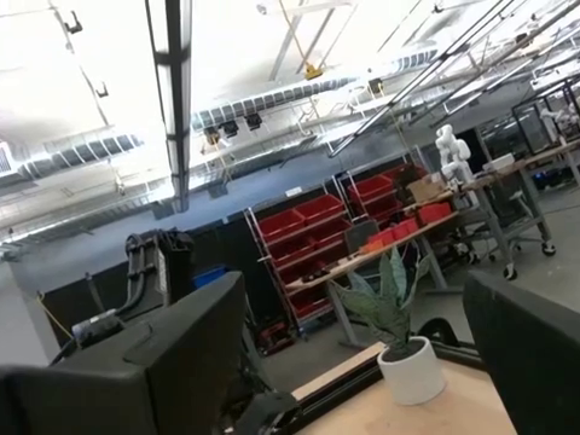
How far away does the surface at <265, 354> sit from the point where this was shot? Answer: Roughly 403.9 cm
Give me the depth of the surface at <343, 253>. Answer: Roughly 435.6 cm
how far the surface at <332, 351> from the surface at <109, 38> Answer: Roughly 296.4 cm
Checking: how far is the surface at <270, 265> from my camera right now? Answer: Roughly 427.3 cm
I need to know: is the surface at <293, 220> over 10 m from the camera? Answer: No
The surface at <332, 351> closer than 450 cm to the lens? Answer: Yes
